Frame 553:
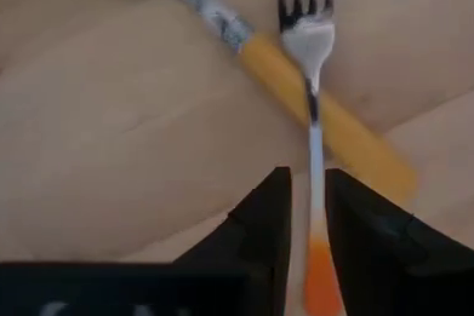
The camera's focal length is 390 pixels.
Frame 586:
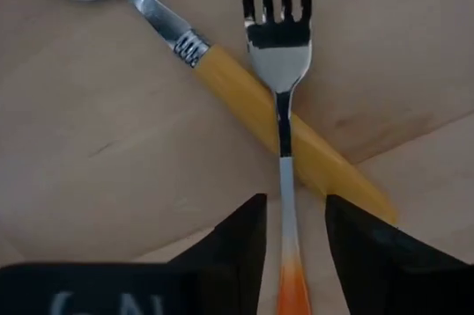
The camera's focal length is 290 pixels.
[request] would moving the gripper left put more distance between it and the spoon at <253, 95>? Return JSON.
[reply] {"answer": false}
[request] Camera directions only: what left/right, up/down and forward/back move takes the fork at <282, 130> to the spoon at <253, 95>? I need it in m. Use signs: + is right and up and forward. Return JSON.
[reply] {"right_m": -0.010, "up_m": 0.012, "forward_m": -0.002}
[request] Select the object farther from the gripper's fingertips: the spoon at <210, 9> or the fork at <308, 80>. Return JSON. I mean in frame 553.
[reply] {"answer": "spoon"}
